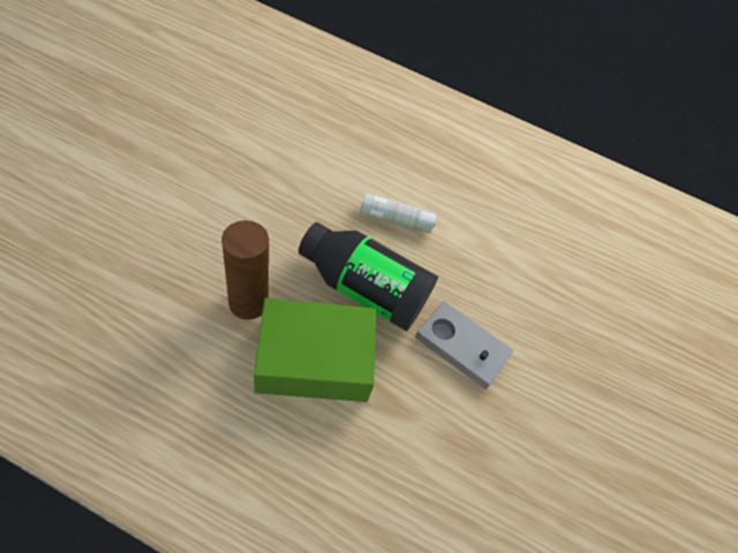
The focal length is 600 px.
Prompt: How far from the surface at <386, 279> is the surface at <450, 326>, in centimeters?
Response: Approximately 7.3 cm

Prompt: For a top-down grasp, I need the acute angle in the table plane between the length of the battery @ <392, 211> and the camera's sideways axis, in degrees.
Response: Approximately 14 deg

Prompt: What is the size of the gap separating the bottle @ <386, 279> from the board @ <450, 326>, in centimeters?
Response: Approximately 0.7 cm

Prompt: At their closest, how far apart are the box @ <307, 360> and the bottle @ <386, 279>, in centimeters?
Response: Approximately 0.4 cm

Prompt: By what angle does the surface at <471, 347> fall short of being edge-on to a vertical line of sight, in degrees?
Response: Approximately 90 deg

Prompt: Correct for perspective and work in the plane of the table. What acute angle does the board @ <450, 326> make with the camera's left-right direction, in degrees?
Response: Approximately 37 deg

